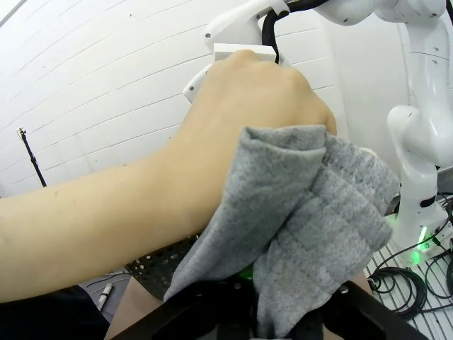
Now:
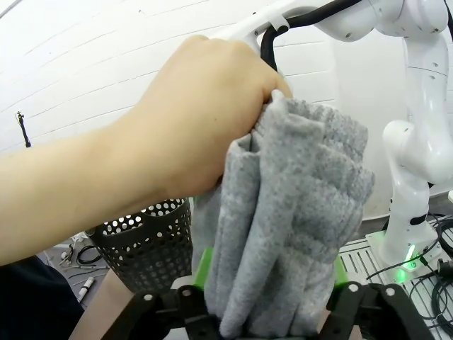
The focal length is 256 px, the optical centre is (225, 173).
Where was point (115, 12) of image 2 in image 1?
[106, 19]
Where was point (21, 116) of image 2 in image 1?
[23, 132]
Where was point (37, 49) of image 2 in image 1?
[32, 63]
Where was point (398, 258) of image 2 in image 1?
[412, 240]
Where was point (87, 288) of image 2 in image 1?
[106, 295]
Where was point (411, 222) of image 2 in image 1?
[421, 205]
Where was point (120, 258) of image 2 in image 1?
[141, 266]
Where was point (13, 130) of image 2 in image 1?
[16, 146]
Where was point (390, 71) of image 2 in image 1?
[387, 52]
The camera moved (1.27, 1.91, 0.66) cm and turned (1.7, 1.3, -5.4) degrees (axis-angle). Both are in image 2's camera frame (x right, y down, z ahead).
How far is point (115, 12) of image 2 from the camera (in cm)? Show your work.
Match in image 1: (106, 19)
Lens distortion: too large to triangulate
Depth by eye: about 140.6 cm
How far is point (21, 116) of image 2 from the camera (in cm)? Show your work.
Match in image 1: (23, 132)
Lens distortion: too large to triangulate
Depth by eye: about 132.7 cm
